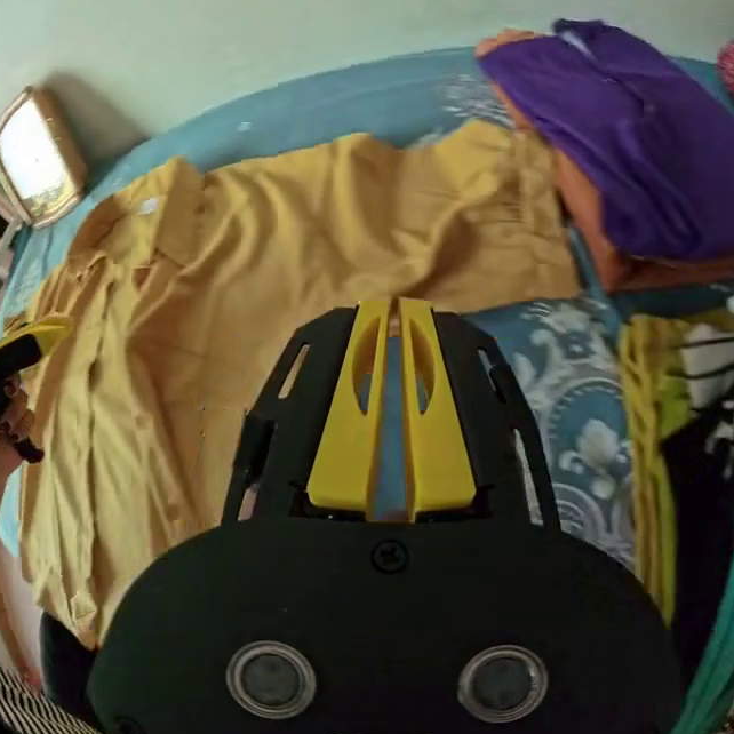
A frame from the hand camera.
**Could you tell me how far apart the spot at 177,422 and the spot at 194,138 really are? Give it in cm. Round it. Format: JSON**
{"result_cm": 57}

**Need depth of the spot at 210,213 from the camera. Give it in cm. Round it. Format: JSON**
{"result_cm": 41}

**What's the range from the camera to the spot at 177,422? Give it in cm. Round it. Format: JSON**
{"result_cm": 33}

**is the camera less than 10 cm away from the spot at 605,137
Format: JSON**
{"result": false}

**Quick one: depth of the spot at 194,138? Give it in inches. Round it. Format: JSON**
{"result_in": 20}

